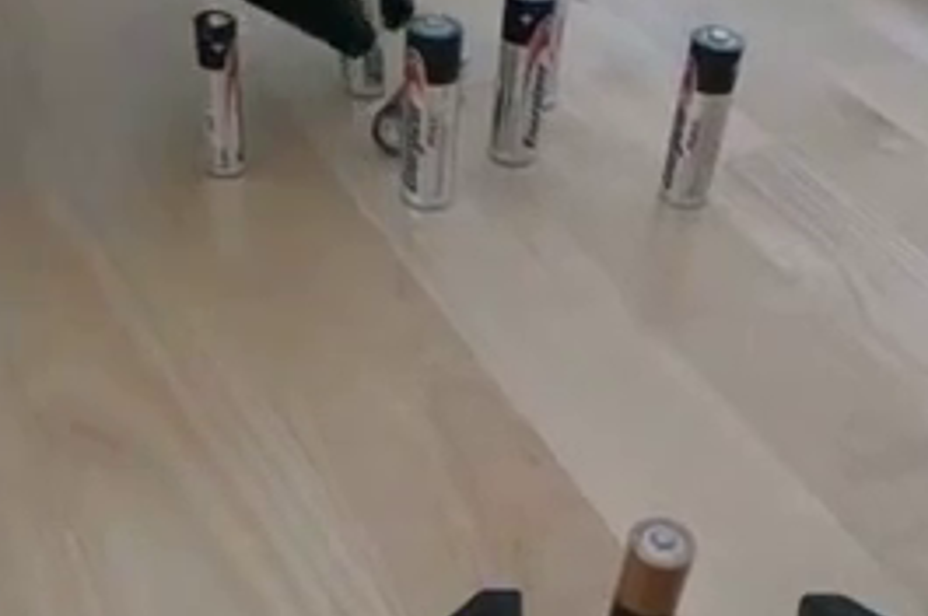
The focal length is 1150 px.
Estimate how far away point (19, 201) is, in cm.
27.8
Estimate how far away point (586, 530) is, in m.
0.224
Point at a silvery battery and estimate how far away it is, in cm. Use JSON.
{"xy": [712, 57], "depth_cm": 28.7}
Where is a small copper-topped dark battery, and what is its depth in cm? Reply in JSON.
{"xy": [660, 547], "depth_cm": 16.7}
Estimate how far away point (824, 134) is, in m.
0.356
